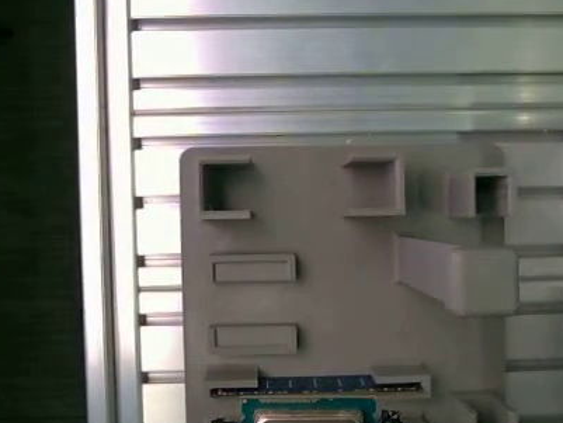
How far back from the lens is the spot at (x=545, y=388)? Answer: 0.38 metres or so.
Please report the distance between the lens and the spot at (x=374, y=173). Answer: Around 0.37 metres.
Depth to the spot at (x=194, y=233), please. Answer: Around 0.37 metres.
